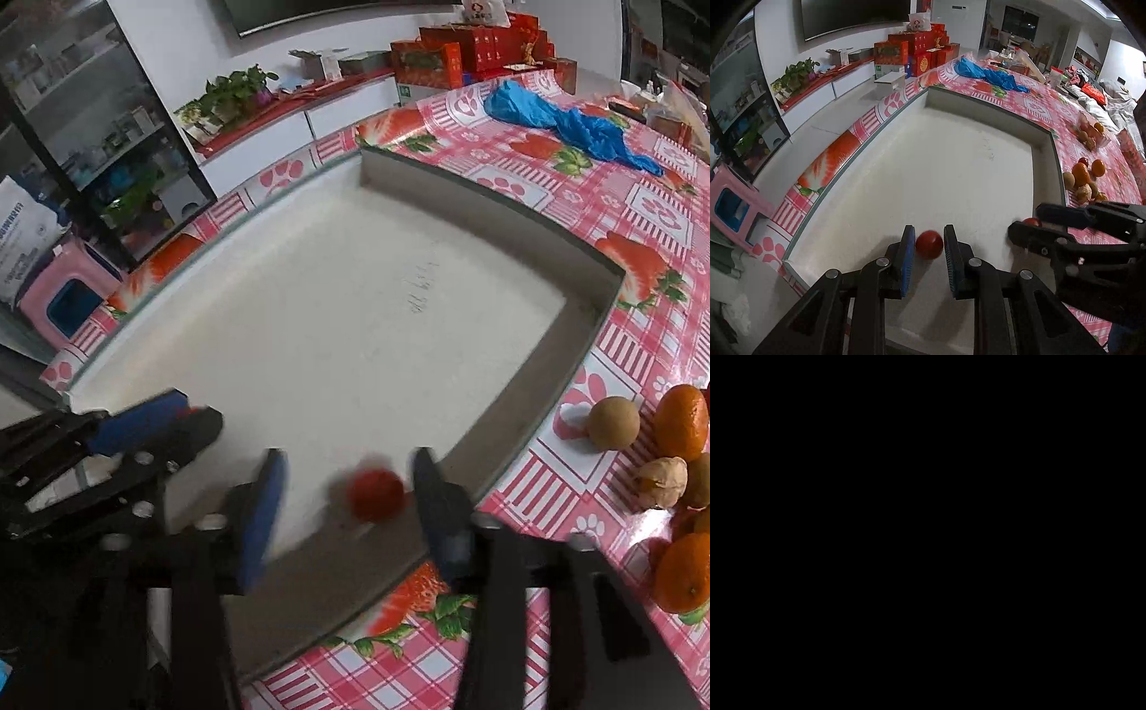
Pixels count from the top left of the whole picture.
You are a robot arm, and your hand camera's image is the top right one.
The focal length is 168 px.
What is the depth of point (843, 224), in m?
0.140
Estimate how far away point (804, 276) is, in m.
0.105
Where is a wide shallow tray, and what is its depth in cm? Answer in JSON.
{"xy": [1041, 142], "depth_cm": 22.2}
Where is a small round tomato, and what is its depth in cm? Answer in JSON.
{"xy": [929, 244], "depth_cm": 11.9}
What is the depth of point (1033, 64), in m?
0.550
